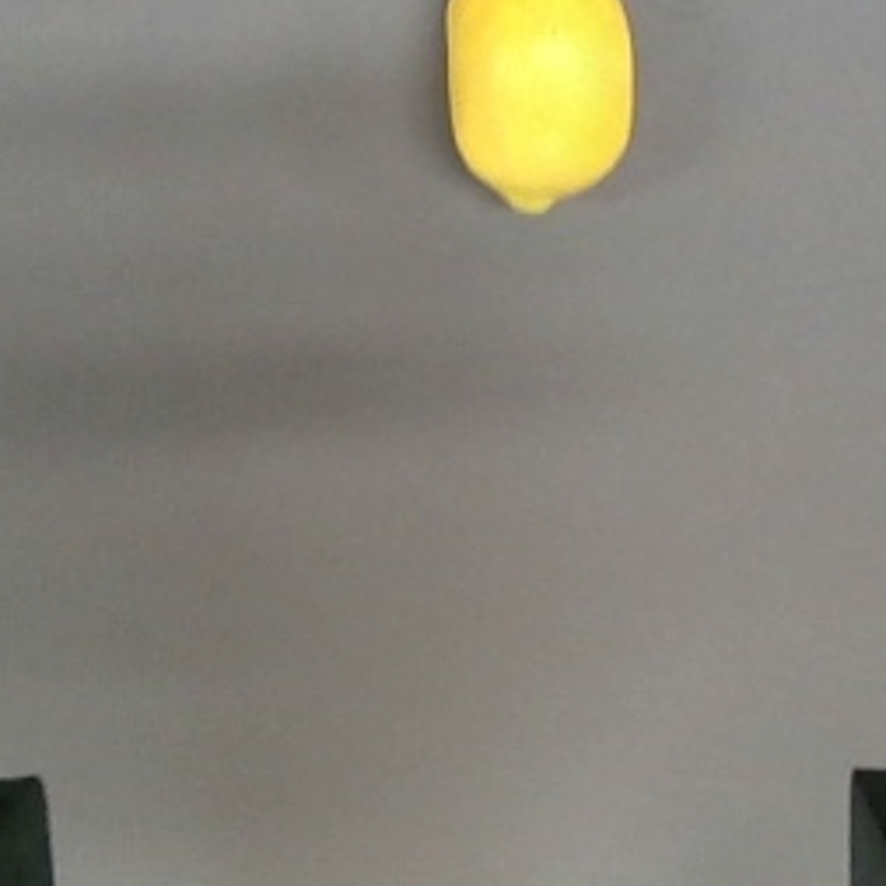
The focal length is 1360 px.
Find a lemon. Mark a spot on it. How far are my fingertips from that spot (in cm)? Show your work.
Where the fingertips would meet: at (451, 796), depth ≈ 16.4 cm
Lemon: at (537, 15), depth ≈ 41.7 cm
Forward = object depth - fingertip depth = 41.7 - 16.4 = 25.3 cm
Right of the fingertips ≈ 1.0 cm
Down from the fingertips ≈ -14.8 cm
Distance = √(forward² + right² + down²) = √(25.3² + 1.0² + (-14.8)²) = 29.3 cm
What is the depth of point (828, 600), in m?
0.534
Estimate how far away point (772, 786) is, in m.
0.559
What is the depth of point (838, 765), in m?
0.556
